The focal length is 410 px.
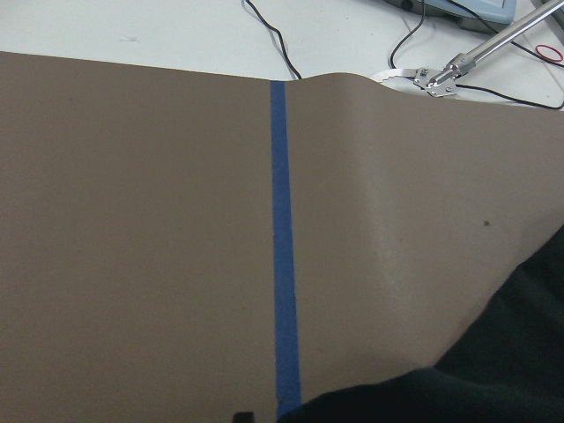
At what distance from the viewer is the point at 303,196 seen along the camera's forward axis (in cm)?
23.1

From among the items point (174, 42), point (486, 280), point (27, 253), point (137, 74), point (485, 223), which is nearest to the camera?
point (27, 253)

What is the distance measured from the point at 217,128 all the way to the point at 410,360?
0.556 ft

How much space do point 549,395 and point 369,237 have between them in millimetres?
106

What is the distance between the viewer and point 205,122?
256mm

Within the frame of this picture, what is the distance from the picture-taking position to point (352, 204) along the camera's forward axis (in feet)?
0.762

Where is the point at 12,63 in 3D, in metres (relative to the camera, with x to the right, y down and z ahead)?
(-0.175, -0.098, 0.265)

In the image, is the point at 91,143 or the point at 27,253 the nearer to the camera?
the point at 27,253

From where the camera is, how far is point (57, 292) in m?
0.179

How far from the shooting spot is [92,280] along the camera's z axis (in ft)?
0.606

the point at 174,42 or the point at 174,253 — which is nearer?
the point at 174,253

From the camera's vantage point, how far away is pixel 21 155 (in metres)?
0.222

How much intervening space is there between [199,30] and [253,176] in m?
0.355

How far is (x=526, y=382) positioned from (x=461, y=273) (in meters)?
0.057

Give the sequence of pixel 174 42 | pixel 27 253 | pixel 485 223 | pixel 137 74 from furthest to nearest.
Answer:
pixel 174 42 > pixel 137 74 > pixel 485 223 > pixel 27 253

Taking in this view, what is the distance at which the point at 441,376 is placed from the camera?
168mm

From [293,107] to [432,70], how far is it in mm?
287

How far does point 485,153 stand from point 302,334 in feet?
0.604

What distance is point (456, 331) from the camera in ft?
0.640

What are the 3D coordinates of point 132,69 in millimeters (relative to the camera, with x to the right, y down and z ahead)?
(-101, -98, 277)

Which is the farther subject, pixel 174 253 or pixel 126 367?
pixel 174 253

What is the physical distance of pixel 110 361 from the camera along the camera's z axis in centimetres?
16.5

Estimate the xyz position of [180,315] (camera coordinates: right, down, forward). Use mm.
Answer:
(-45, 45, 180)
